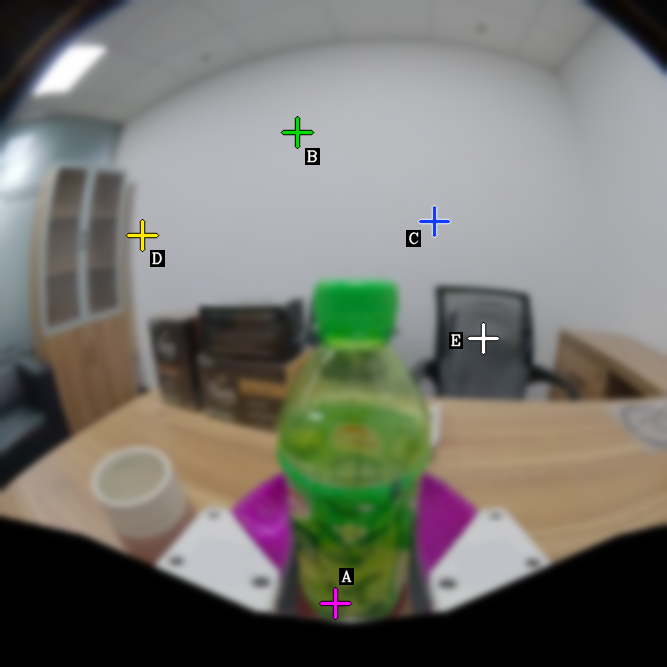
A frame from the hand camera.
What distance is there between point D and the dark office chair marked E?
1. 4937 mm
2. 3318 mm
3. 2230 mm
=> 3
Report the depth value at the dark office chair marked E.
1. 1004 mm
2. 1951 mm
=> 1
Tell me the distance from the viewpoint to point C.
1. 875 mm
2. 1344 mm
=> 2
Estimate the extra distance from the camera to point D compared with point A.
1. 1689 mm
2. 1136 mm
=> 1
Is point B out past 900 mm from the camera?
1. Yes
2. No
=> 1
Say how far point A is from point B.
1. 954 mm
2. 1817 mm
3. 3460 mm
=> 2
